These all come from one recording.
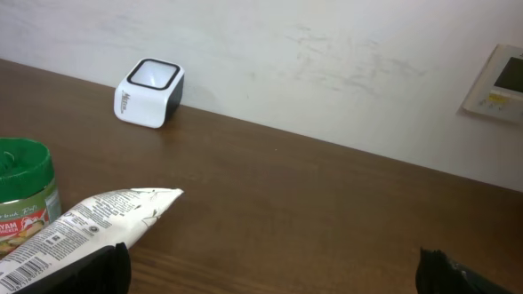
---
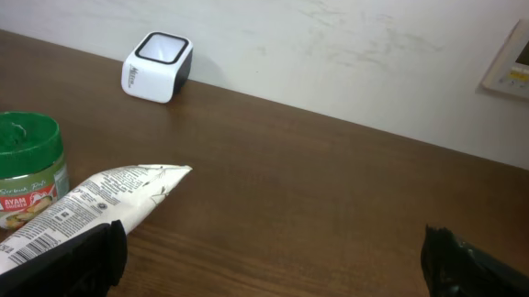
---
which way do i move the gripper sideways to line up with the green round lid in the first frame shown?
left
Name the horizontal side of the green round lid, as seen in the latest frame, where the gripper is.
right
